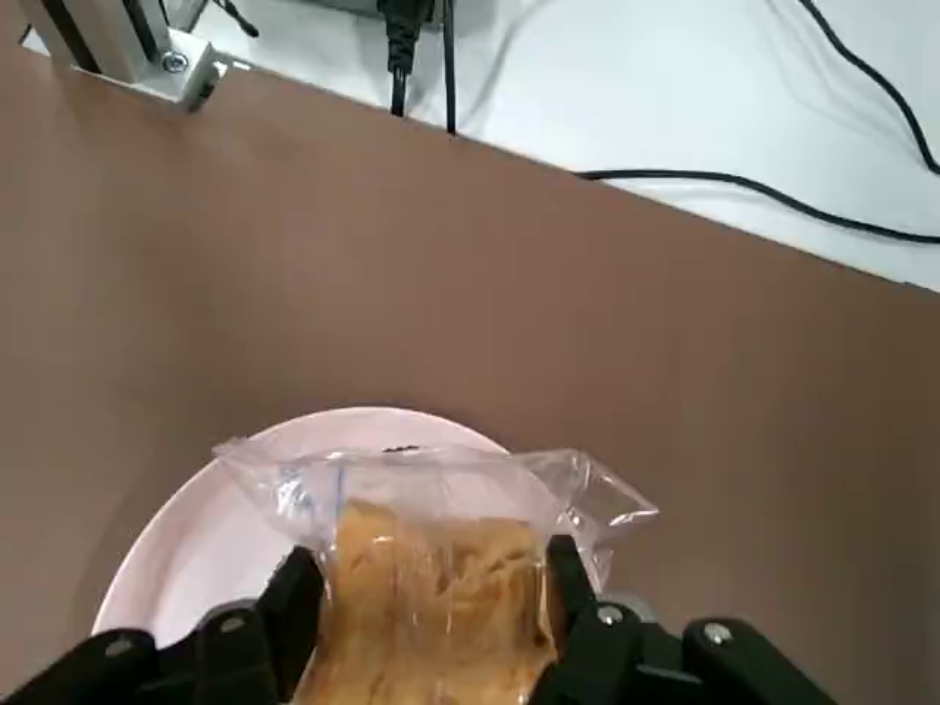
(1) How far left/right must the TCP travel to sit in line with the white plate @ [206, 514]? Reply in plain English.
Solution: Looks like 94 mm to the left.
(2) Tell me how much farther the gripper must advance to line up with the white plate @ [206, 514]. Reply in plain English.
Solution: 61 mm more.
